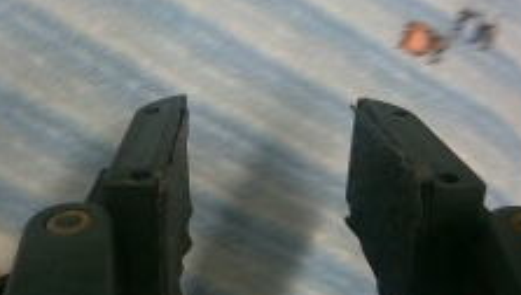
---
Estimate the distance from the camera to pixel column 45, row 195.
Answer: about 12.1 cm
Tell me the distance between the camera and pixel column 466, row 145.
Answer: about 17.1 cm
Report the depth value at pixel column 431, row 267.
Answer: about 8.0 cm
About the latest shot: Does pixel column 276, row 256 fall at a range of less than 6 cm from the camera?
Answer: no
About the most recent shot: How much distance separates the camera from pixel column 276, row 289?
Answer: about 14.0 cm
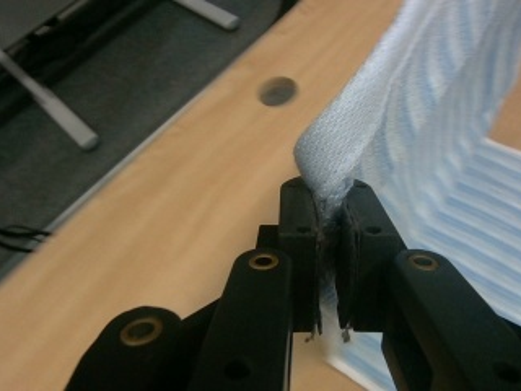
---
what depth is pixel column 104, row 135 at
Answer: about 145.8 cm
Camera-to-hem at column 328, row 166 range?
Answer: about 10.3 cm
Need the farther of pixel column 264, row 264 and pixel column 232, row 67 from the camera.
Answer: pixel column 232, row 67
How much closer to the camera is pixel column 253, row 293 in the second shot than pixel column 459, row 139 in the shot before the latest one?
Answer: 10.6 cm
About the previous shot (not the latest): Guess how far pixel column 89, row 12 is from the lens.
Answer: about 13.0 cm
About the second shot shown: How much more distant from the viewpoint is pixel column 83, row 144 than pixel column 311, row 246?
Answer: about 131.5 cm
